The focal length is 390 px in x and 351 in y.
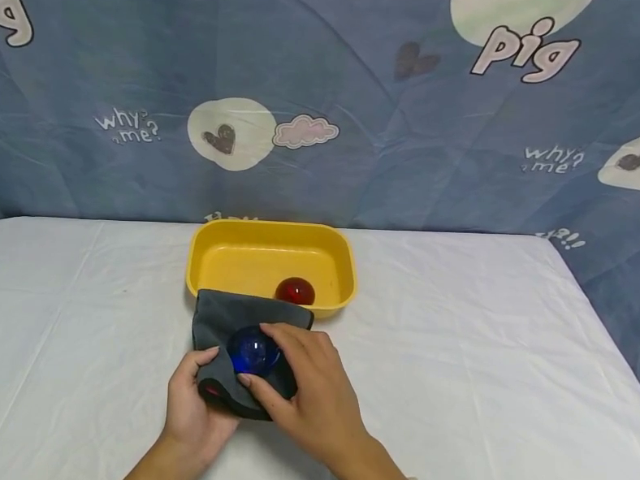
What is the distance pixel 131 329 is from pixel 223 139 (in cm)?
32.5

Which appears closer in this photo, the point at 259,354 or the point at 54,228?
the point at 259,354

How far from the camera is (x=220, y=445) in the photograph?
380 millimetres

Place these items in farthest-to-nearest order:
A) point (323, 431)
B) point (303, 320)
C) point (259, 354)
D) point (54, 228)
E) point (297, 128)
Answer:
point (54, 228), point (297, 128), point (303, 320), point (259, 354), point (323, 431)

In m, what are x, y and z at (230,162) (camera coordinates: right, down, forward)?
(-0.130, -0.126, 0.557)

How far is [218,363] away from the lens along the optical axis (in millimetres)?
395

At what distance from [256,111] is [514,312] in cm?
52.1

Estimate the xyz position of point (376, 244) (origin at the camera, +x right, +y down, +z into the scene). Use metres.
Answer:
(0.099, 0.009, 0.732)

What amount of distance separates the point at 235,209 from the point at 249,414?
1.244 feet

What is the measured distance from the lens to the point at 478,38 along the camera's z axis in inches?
18.84

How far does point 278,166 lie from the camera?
1.948 feet

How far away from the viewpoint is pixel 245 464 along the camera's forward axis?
0.46 metres

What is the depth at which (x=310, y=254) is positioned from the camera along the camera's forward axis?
25.47 inches

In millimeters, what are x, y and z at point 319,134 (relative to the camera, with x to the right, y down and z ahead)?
(-2, -166, 561)

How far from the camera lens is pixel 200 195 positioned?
24.34 inches

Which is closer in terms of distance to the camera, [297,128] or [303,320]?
[303,320]

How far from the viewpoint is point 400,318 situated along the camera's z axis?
0.64 m

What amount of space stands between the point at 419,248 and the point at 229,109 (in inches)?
17.22

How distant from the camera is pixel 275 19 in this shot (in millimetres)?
414

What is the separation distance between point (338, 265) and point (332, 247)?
3.6 centimetres

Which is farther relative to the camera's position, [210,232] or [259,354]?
[210,232]

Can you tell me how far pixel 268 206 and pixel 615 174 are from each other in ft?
1.73

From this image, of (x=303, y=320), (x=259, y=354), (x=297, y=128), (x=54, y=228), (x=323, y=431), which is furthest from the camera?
(x=54, y=228)
